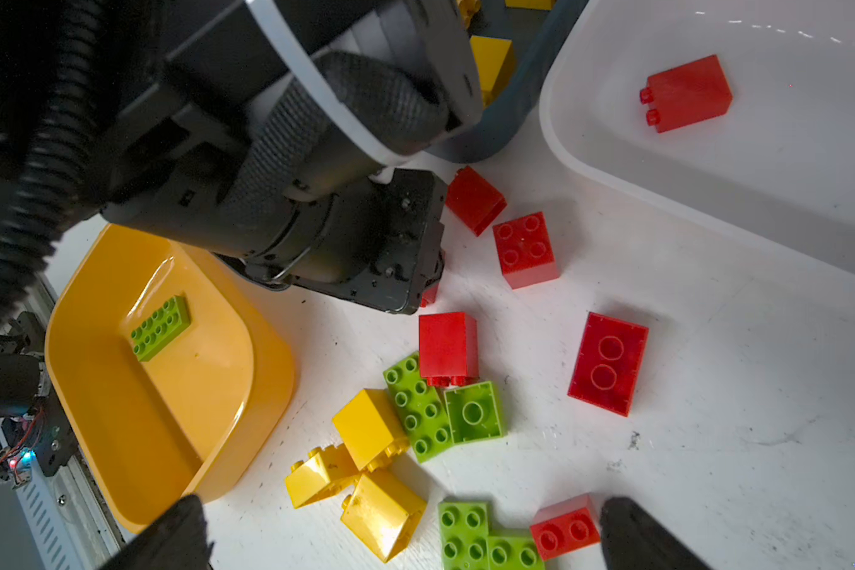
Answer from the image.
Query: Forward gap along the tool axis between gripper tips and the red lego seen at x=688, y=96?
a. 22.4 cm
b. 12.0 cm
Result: a
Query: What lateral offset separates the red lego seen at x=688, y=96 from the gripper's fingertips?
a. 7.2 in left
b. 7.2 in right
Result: b
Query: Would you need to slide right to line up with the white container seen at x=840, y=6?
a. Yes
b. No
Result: a
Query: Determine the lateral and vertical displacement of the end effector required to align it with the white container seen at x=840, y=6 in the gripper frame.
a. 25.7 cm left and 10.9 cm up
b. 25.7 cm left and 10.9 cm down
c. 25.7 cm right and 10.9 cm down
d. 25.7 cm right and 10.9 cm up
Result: d
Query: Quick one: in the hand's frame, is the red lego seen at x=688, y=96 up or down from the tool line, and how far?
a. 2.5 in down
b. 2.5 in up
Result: b
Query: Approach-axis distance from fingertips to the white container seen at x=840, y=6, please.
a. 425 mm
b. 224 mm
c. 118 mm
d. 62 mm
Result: b
